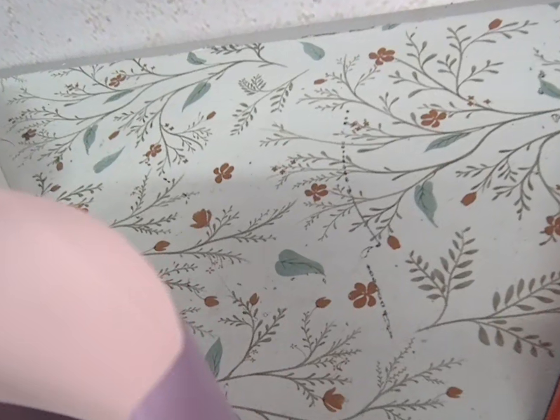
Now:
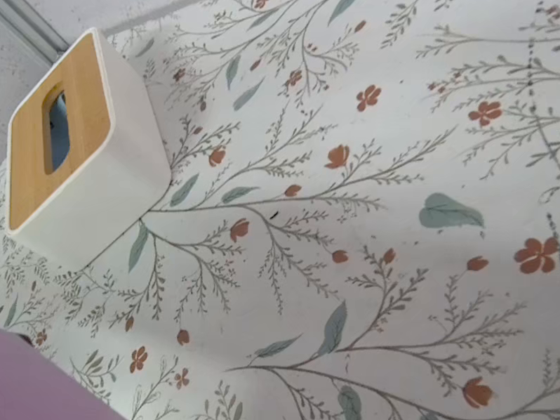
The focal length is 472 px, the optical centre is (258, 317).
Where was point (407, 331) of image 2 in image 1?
[275, 358]
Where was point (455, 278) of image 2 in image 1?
[307, 314]
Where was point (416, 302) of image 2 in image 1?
[279, 334]
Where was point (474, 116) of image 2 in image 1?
[308, 193]
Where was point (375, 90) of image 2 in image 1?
[228, 168]
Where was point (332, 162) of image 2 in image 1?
[197, 223]
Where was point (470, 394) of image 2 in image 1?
[328, 402]
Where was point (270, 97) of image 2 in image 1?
[132, 164]
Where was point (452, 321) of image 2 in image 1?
[309, 347]
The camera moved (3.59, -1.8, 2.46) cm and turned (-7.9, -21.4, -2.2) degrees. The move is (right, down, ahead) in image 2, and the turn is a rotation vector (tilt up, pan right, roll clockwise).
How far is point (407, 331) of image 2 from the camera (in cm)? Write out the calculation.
Match in image 1: (275, 358)
Lens distortion: small
Corrected for the turn = (275, 358) rotated by (7.9, 21.4, 2.2) degrees = (462, 297)
Parallax in x = 462 − 407 = 55 px
Pixels from centre = 462 − 258 = 204 px
Depth = (focal length × move right − pixels from centre × move ahead) / parallax = (472 × 3.59 − 204 × 2.46) / 55 = (1694.48 − 501.84) / 55 = 1192.64 / 55 = 21.7 cm
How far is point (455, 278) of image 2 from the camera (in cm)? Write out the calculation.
Match in image 1: (307, 314)
Lens distortion: small
Corrected for the turn = (307, 314) rotated by (7.9, 21.4, 2.2) degrees = (505, 249)
Parallax in x = 505 − 455 = 50 px
Pixels from centre = 505 − 258 = 247 px
Depth = (focal length × move right − pixels from centre × move ahead) / parallax = (472 × 3.59 − 247 × 2.46) / 50 = (1694.48 − 607.62) / 50 = 1086.86 / 50 = 21.7 cm
